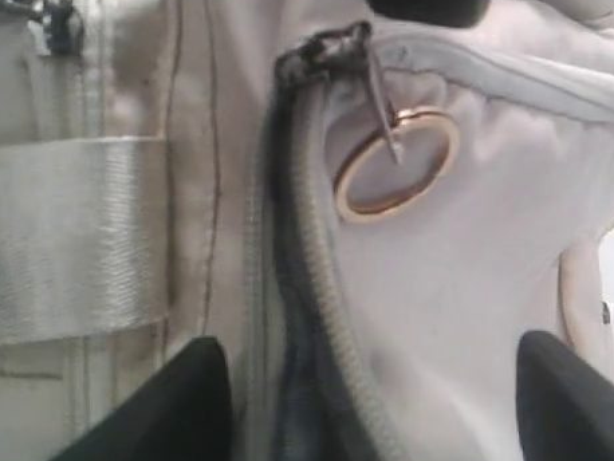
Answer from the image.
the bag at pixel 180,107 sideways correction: 33 mm to the left
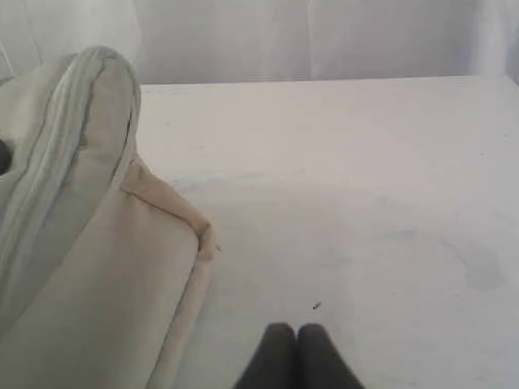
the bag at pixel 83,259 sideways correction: 128 mm to the left
